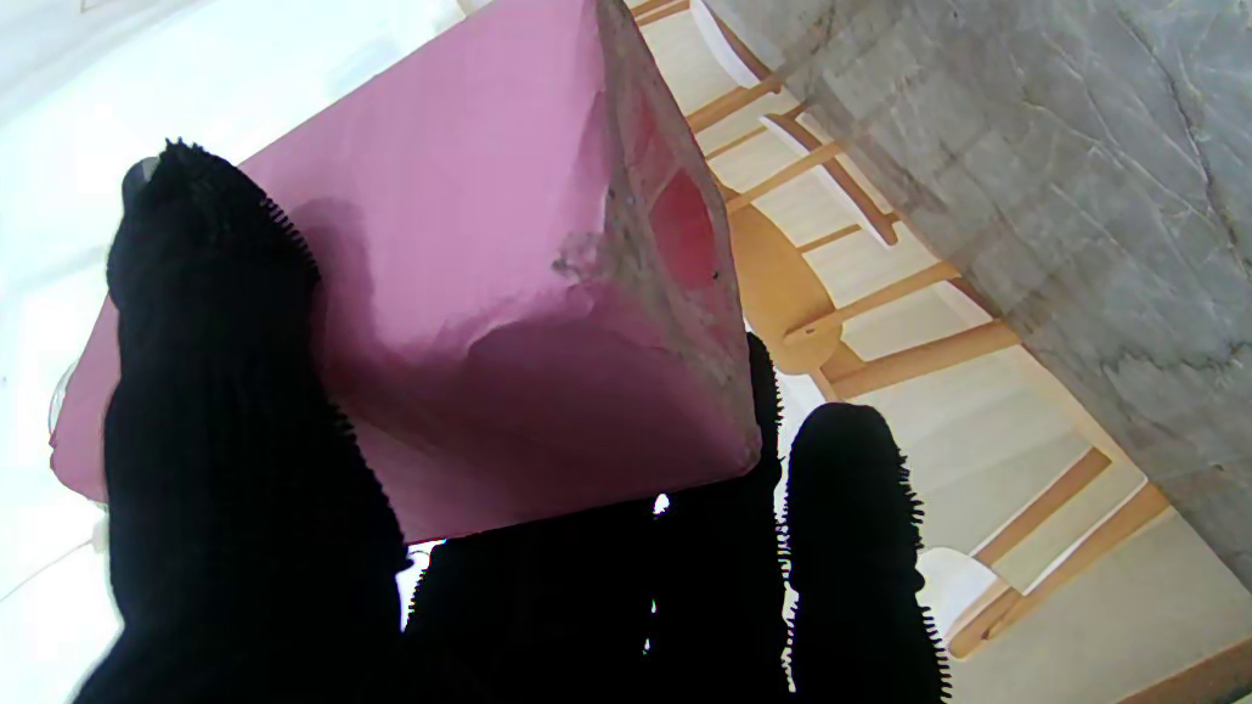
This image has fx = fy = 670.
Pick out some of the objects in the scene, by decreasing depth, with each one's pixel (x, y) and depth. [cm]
wooden chair: [788, 307], 43.5 cm
wooden chair: [1002, 604], 34.0 cm

